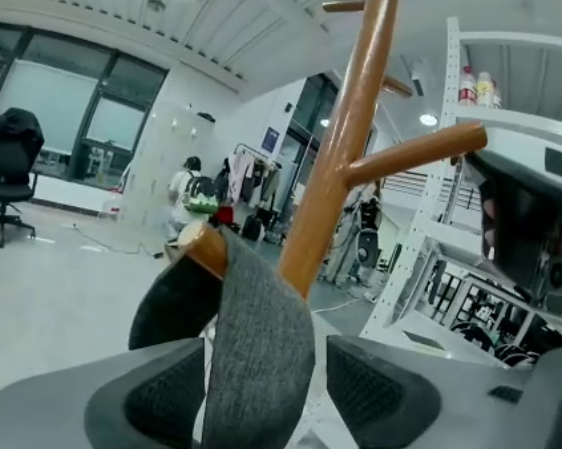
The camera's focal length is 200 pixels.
So is the spot at (243, 177) further from the camera than 500 centimeters, would you say? Return a boolean.
false
What's the distance to the spot at (324, 315) from the camera position? Use a full sentence.
The distance from the camera to the spot at (324, 315) is 162 centimeters.
i need the depth for the spot at (335, 124)
Use a full sentence.
The spot at (335, 124) lies at roughly 14 centimeters from the camera.
Which is farther from the spot the photo was taken from, the spot at (304, 83) or the spot at (247, 130)? Use a full sentence.
Comparing the spot at (247, 130) and the spot at (304, 83), the more distant object is the spot at (304, 83).
Guess how far the spot at (296, 162) is from the lens. Use a full sentence.
The photo places the spot at (296, 162) at a depth of 490 centimeters.
Let me check the distance from the spot at (304, 83) to the spot at (335, 124). Use a full sentence.
Going straight from the spot at (304, 83) to the spot at (335, 124) covers 528 centimeters.
